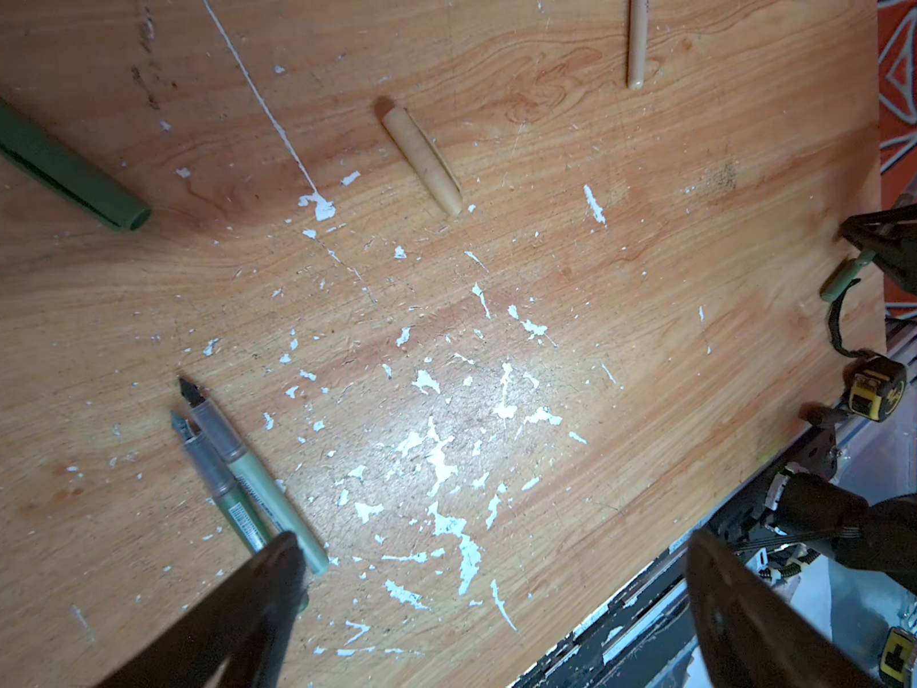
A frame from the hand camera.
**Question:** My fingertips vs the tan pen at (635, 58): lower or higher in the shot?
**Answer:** Lower.

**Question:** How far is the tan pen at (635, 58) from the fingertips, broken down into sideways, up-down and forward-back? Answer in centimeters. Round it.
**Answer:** 10 centimetres to the right; 12 centimetres up; 25 centimetres forward.

